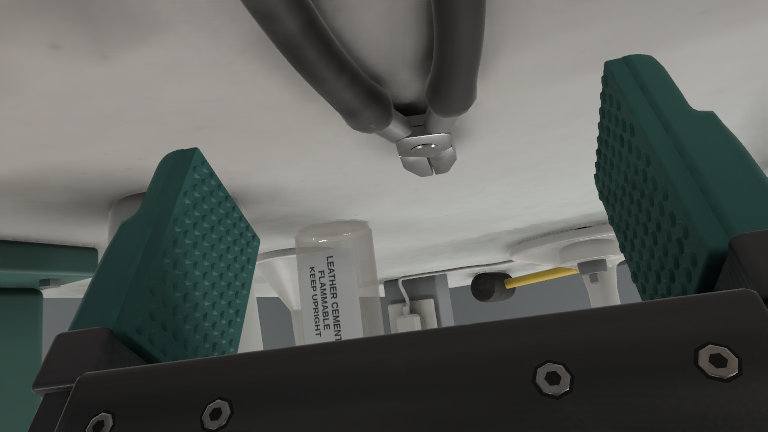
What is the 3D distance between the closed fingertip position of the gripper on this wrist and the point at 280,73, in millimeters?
62

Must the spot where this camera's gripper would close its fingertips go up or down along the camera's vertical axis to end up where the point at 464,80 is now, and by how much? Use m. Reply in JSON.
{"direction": "up", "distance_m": 0.028}

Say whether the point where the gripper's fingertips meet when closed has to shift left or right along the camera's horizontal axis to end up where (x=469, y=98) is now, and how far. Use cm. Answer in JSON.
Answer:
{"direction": "right", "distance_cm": 2.3}

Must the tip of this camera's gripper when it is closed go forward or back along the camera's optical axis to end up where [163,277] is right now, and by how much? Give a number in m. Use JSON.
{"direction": "back", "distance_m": 0.028}

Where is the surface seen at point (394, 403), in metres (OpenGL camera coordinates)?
(0.001, -0.023, -0.063)

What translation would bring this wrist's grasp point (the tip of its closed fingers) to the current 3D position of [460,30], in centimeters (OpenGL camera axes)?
(1.4, 3.4, 0.1)

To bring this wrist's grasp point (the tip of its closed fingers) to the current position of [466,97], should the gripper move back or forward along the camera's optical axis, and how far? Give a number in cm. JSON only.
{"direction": "forward", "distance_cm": 3.6}

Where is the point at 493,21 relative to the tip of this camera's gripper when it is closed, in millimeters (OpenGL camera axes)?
(28, 45, -21)

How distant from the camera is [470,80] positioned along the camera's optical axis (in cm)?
15.7

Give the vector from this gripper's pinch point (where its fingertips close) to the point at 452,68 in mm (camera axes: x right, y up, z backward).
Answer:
(15, 30, -17)

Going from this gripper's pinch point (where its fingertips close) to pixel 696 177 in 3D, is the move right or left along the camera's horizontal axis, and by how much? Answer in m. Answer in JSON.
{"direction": "right", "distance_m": 0.045}

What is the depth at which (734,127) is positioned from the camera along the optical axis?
0.283m

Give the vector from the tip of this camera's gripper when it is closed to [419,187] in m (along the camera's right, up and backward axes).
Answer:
(0.017, 0.005, -0.192)

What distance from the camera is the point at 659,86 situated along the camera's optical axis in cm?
9.8

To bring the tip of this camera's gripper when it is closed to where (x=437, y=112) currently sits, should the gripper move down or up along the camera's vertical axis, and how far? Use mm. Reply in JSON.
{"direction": "up", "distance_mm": 23}

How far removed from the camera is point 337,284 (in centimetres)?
37.1

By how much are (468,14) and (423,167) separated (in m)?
0.118

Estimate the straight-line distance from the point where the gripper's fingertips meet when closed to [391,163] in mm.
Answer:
139
